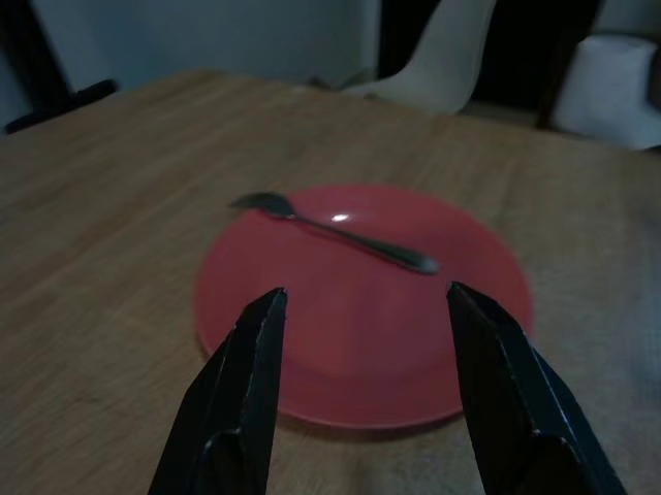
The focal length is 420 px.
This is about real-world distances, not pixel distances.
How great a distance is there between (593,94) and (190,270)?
0.468 meters

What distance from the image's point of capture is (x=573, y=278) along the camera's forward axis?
28.1 centimetres

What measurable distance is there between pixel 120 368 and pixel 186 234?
0.410 feet

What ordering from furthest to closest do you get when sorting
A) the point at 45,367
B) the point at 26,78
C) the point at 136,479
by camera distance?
the point at 26,78 > the point at 45,367 > the point at 136,479

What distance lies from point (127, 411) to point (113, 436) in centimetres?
1.3

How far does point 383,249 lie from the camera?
301 millimetres

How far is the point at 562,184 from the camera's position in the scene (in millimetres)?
375

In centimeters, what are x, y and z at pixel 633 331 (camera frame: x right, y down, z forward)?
(17.8, 4.9, 24.6)

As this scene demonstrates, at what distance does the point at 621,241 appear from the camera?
0.311 metres

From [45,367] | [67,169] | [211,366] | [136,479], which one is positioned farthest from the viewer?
[67,169]

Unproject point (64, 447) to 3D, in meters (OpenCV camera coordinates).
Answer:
(-0.130, 0.097, 0.206)

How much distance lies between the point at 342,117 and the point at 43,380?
396 millimetres

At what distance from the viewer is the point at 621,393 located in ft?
0.707

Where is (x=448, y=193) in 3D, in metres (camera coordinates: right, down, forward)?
(0.103, -0.048, 0.369)

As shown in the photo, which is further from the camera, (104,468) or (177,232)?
(177,232)

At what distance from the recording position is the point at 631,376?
22.3cm

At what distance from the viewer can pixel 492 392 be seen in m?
0.078

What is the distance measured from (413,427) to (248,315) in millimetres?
148

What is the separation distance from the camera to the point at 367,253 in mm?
306

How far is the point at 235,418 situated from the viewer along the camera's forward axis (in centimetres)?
6.6

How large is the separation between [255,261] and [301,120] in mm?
263

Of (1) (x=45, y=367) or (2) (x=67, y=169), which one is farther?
(2) (x=67, y=169)

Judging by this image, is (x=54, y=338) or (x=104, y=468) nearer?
(x=104, y=468)
